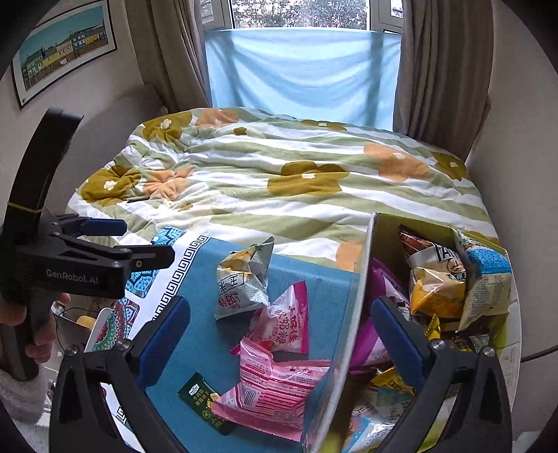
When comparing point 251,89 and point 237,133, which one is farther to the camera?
point 251,89

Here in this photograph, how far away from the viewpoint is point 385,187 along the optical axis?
0.698 m

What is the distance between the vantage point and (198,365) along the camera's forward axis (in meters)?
0.260

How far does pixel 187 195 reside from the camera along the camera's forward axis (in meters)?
0.775

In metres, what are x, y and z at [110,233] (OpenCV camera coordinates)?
(-0.188, -0.004, 0.181)

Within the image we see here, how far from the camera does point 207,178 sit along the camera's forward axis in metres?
0.812

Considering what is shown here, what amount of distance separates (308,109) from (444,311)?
1.377 m

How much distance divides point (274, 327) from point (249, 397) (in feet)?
0.314

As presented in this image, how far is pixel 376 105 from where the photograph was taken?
106.4 cm

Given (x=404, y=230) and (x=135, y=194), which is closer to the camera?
(x=404, y=230)

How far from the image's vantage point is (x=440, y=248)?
199 millimetres

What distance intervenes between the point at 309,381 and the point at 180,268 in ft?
0.962

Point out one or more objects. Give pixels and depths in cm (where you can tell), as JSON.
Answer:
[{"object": "chip bag", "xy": [241, 286], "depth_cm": 25.5}, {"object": "pink packets", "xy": [279, 380], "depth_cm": 19.9}, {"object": "box wall", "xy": [352, 314]}, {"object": "blue-covered window", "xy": [299, 70]}]

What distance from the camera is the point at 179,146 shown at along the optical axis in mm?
960

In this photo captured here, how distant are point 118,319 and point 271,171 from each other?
2.313ft

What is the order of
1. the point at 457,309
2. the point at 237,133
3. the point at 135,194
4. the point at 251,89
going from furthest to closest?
the point at 251,89, the point at 237,133, the point at 135,194, the point at 457,309

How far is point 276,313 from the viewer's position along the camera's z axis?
0.256 metres

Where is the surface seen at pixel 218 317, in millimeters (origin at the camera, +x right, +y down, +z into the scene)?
(-92, 120, 293)
